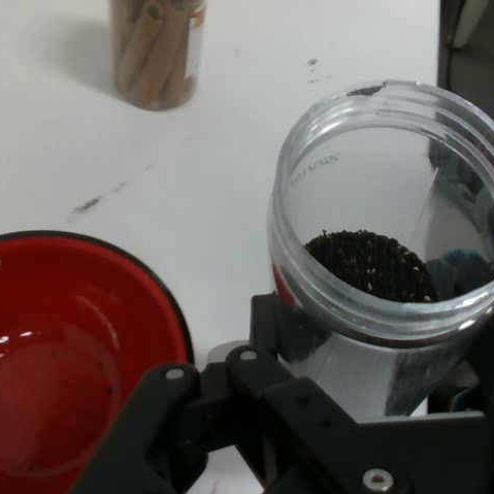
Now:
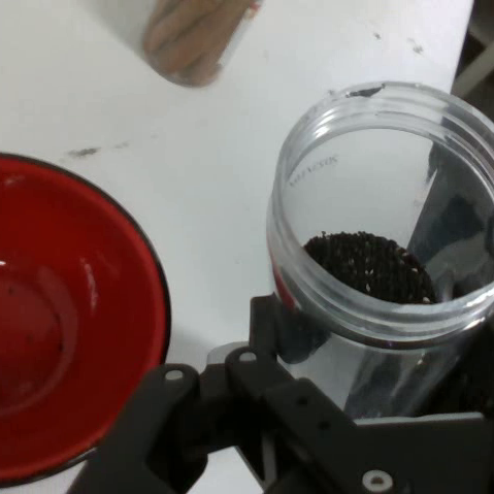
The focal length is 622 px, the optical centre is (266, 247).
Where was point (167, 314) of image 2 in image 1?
[186, 335]
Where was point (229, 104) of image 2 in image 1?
[213, 113]
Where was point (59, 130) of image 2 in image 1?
[58, 192]
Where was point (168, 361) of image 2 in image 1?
hidden
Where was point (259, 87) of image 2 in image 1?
[238, 86]
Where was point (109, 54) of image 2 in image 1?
[87, 105]
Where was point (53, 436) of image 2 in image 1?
hidden
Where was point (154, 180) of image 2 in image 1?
[158, 210]
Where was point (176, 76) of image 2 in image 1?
[154, 104]
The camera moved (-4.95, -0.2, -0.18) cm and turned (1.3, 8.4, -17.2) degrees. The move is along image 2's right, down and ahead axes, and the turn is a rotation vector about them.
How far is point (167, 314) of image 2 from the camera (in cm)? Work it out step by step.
Same point in image 1: (186, 335)
Lens distortion: small
Corrected for the turn = (186, 335) rotated by (-1.3, -8.4, 17.2) degrees = (66, 310)
Shift in x = 66 − 167 = -101 px
Pixels from centre = 66 − 266 = -200 px
Depth = (focal length × move right − pixels from centre × move ahead) ÷ shift = (622 × (-4.95) − (-200) × (-0.18)) ÷ (-101) = (-3078.9 − 36) ÷ (-101) = -3114.9 ÷ (-101) = 30.8 cm
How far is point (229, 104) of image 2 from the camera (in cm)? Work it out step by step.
Same point in image 1: (213, 113)
Lens distortion: small
Corrected for the turn = (213, 113) rotated by (-1.3, -8.4, 17.2) degrees = (162, 102)
Shift in x = 162 − 229 = -67 px
Pixels from centre = 162 − 266 = -104 px
Depth = (focal length × move right − pixels from centre × move ahead) ÷ shift = (622 × (-4.95) − (-104) × (-0.18)) ÷ (-67) = (-3078.9 − 18.72) ÷ (-67) = -3097.62 ÷ (-67) = 46.2 cm
